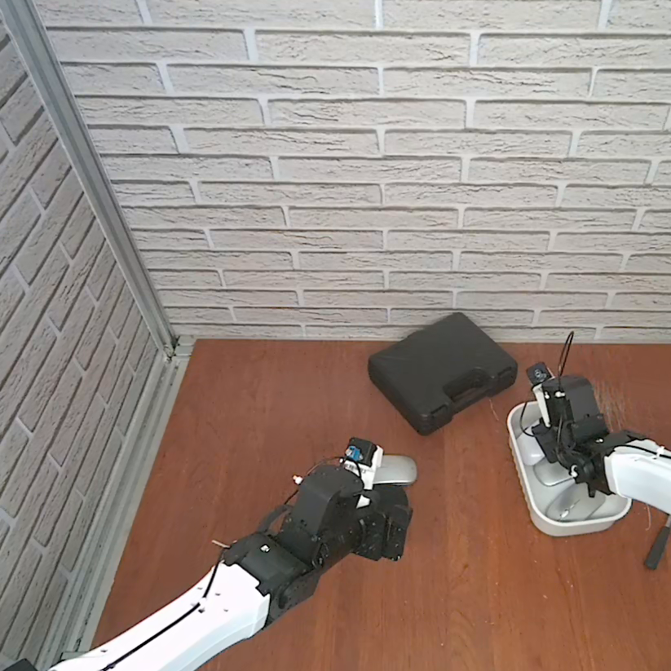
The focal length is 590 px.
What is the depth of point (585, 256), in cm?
111.3
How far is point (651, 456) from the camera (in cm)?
65.7
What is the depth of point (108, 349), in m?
1.046
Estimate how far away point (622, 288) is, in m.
1.165
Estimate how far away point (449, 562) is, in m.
0.932
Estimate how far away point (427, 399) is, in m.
1.077
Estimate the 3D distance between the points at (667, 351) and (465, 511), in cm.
57.4
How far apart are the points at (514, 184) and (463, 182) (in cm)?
8.6
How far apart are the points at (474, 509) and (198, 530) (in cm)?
45.6
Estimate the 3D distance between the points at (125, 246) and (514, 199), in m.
0.695
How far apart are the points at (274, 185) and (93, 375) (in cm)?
44.4
